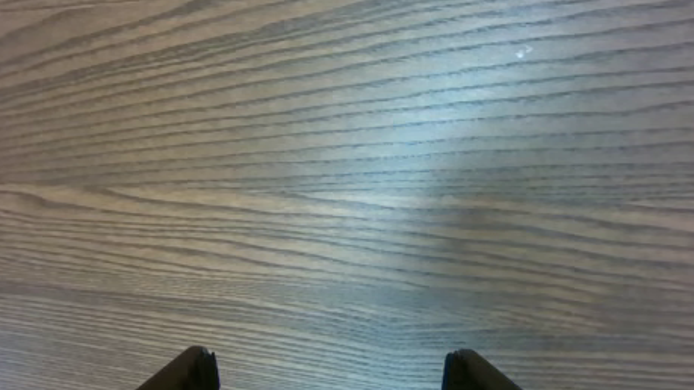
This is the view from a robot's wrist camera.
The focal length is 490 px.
Estimate how far the spot at pixel x=297, y=219 lies from the spot at pixel x=17, y=343 in the physical scene. In centimeters, please. Roughly is fine. Leave out the unit. Answer: 24
Has the spot at pixel x=227, y=349 got more than 40 centimetres of space between it and the camera? Reply YES or NO. Answer: NO
Please report the distance between the lens and the spot at pixel x=68, y=97. In centimeters, please. Roughly is fine. Leave out the unit. Answer: 33
Say the depth of the spot at pixel x=297, y=219. In centimeters, please. Roughly is fine. Leave out the unit. Answer: 30
